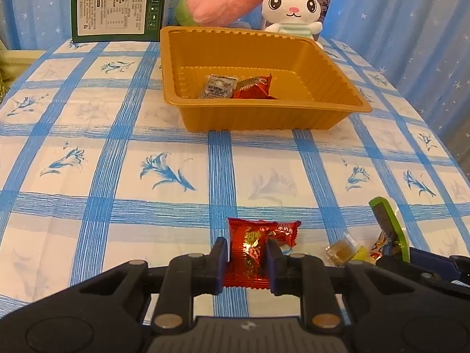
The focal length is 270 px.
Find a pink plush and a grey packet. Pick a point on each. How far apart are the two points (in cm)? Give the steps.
Pink plush: at (218, 0), depth ≈ 47.8 cm
Grey packet: at (217, 87), depth ≈ 35.0 cm
Gap across the image ≈ 25.5 cm
Depth gap = 47.8 − 35.0 = 12.8 cm
Total distance = √(gap across the image² + depth gap²) = √(25.5² + 12.8²) = 28.5 cm
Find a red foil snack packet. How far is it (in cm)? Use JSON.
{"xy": [247, 256], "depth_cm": 13.8}
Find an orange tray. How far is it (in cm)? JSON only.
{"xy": [265, 114], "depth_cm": 31.4}
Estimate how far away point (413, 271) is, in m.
0.15
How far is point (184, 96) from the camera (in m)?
0.36
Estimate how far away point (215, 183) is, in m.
0.28
